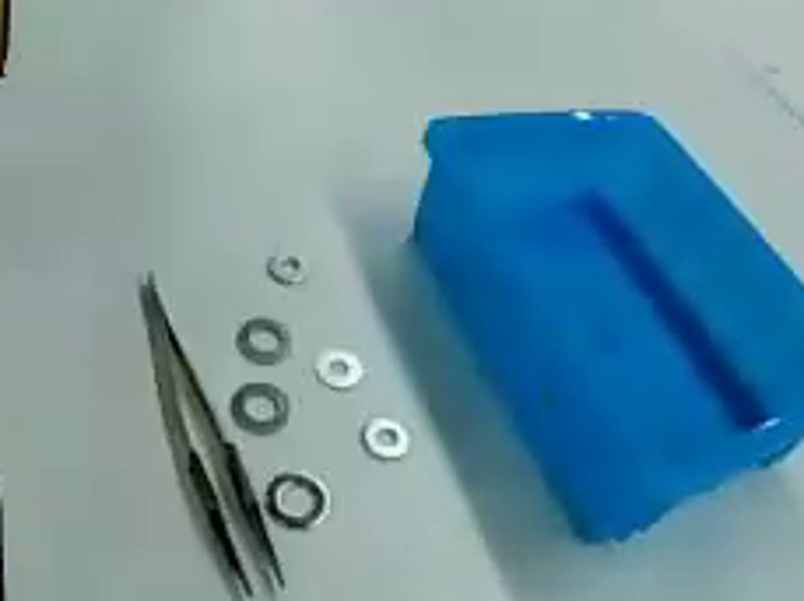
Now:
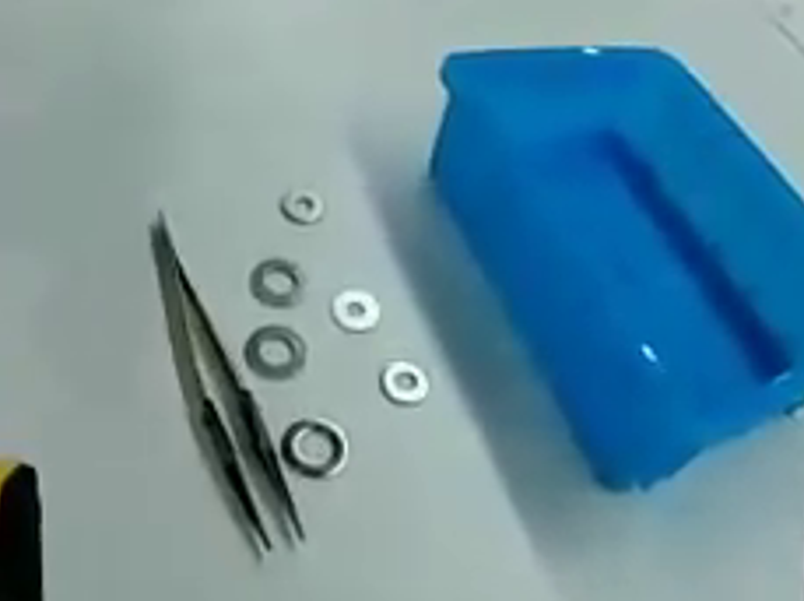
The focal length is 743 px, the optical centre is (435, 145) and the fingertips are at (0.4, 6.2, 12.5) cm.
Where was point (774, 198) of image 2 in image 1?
[753, 256]
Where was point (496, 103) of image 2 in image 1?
[479, 168]
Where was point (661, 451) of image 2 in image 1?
[638, 504]
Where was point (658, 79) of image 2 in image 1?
[640, 141]
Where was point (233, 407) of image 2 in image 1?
[218, 459]
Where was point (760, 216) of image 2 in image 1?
[739, 273]
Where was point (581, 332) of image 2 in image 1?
[559, 389]
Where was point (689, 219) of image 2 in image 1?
[670, 279]
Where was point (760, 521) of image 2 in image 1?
[738, 570]
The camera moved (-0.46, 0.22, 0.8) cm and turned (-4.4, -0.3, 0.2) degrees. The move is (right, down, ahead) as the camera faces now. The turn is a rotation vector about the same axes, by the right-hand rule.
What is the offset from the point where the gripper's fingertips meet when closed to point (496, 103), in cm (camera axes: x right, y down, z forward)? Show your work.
Match in image 1: (479, 168)
Lens distortion: small
With the camera's turn undone = (479, 168) rotated by (4.4, 0.3, -0.2) degrees = (483, 111)
Disparity in x = 483 - 496 = -13 px
Pixels from centre = 483 - 435 = 48 px
Depth = (focal length · move right - pixels from centre · move ahead) / disparity = (743 · (-0.46) - 48 · 0.8) / (-13) = (-341.78 - 38.4) / (-13) = -380.18 / (-13) = 29.2 cm
Right of the camera = (x - centre x) · depth / focal length = (496 - 435) · 29.2 / 743 = 2.4 cm
Down from the camera = (y - centre y) · depth / focal length = (103 - 145) · 29.2 / 743 = -1.7 cm
Offset = (right, down, depth) - fingertips = (2.4, -1.7, 29.2) - (0.4, 6.2, 12.5) = (2.0, -7.9, 16.7) cm
Would closing now pinch that exact spot? no
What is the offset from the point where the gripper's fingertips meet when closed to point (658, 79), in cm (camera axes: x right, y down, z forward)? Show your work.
Match in image 1: (640, 141)
Lens distortion: too large to triangulate
Depth ≈ 33.1 cm
Right of the camera ≈ 10.3 cm
Down from the camera ≈ -3.1 cm
Offset = (right, down, depth) - fingertips = (10.3, -3.1, 33.1) - (0.4, 6.2, 12.5) = (9.9, -9.3, 20.6) cm
Would closing now pinch that exact spot? no
